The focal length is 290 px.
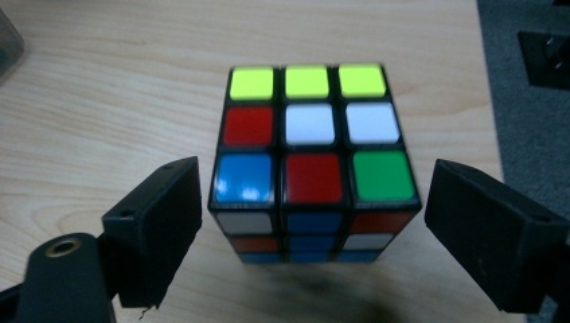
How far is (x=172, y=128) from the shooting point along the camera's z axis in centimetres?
16.5

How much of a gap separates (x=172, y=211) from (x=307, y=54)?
0.504 ft

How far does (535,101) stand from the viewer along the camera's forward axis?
96.2cm

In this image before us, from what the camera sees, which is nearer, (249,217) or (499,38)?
(249,217)

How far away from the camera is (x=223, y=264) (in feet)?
0.405

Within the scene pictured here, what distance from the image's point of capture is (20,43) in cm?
20.8

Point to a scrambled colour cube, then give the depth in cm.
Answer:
[312, 162], 7.5 cm

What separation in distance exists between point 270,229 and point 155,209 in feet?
0.121

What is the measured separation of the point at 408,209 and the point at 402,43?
156mm

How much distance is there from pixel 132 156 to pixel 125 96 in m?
0.048

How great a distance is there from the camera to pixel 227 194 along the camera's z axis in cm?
7.1

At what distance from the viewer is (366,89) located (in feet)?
0.321

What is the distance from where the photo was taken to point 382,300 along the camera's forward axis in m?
0.114

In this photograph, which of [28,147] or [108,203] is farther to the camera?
[28,147]

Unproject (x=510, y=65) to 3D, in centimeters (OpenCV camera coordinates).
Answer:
(82.4, -35.0, 105.9)

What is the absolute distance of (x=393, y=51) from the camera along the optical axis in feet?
0.630

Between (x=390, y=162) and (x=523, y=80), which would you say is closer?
(x=390, y=162)

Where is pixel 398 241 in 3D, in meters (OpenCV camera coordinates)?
(0.049, 0.035, 0.126)
